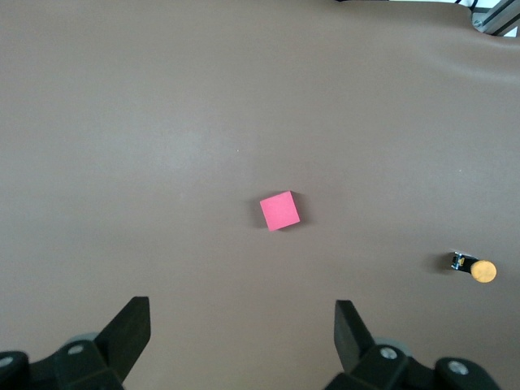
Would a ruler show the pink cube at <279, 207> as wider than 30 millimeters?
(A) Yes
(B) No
A
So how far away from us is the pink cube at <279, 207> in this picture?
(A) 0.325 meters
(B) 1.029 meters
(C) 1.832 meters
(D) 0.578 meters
D
